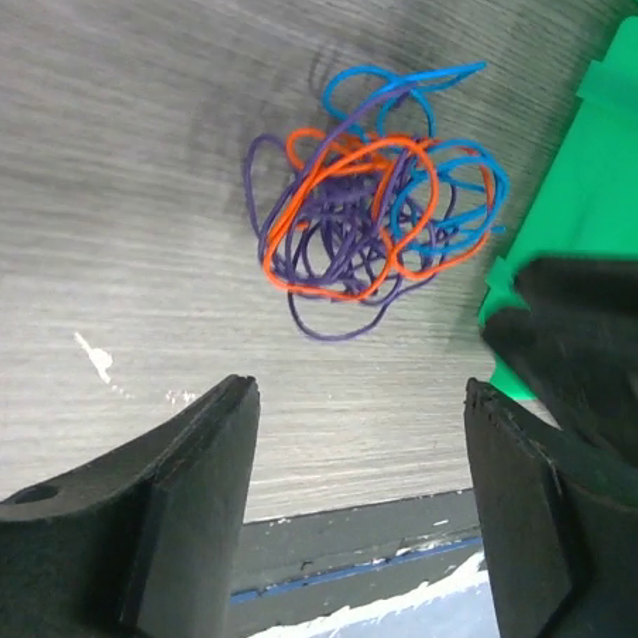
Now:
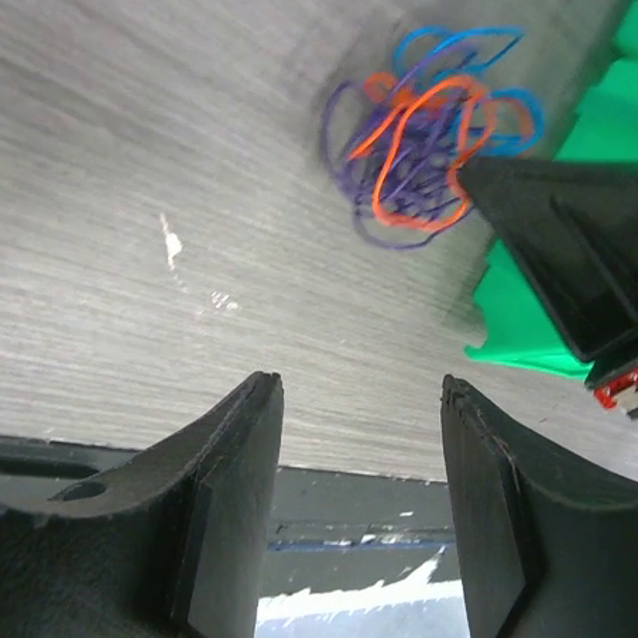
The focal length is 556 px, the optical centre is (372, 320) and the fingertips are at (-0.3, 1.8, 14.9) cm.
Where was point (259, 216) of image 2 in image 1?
[194, 305]
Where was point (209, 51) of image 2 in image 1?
[73, 152]
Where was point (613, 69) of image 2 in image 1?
[622, 32]
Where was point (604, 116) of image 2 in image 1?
[613, 104]
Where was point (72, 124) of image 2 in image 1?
out of view
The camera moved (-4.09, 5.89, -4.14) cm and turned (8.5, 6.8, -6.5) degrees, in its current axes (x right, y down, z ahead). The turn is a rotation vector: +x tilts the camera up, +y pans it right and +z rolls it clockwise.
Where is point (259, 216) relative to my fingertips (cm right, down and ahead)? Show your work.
In image 1: (194, 305)
Lens distortion: small
Corrected for the turn = (194, 305) rotated by (-8.5, -6.8, 6.5) degrees = (115, 364)
Shift in y = 364 - 216 = 148 px
Pixels from centre = 364 - 320 = 44 px
Depth = (focal length × move down - pixels from centre × move ahead) / shift = (556 × 5.89 - 44 × (-4.14)) / 148 = (3274.84 - (-182.16)) / 148 = 3457 / 148 = 23.4 cm
Right of the camera = (x - centre x) × depth / focal length = (259 - 372) × 23.4 / 556 = -4.8 cm
Down from the camera = (y - centre y) × depth / focal length = (216 - 320) × 23.4 / 556 = -4.4 cm
From the fingertips = (right, down, depth) - fingertips = (-4.8, -4.4, 23.4) - (-0.3, 1.8, 14.9) = (-4.5, -6.2, 8.5) cm
If I closed now, would that point be between the fingertips? no
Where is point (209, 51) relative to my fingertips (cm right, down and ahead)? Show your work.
In image 1: (73, 152)
Lens distortion: small
Corrected for the turn = (73, 152) rotated by (-8.5, -6.8, 6.5) degrees = (13, 193)
Shift in x = 13 - 209 = -196 px
Pixels from centre = 13 - 372 = -359 px
Depth = (focal length × move right - pixels from centre × move ahead) / shift = (556 × (-4.09) - (-359) × (-4.14)) / (-196) = (-2274.04 - 1486.26) / (-196) = -3760.3 / (-196) = 19.2 cm
Right of the camera = (x - centre x) × depth / focal length = (209 - 372) × 19.2 / 556 = -5.6 cm
Down from the camera = (y - centre y) × depth / focal length = (51 - 320) × 19.2 / 556 = -9.3 cm
From the fingertips = (right, down, depth) - fingertips = (-5.6, -9.3, 19.2) - (-0.3, 1.8, 14.9) = (-5.3, -11.1, 4.3) cm
If I closed now, would that point be between the fingertips? no
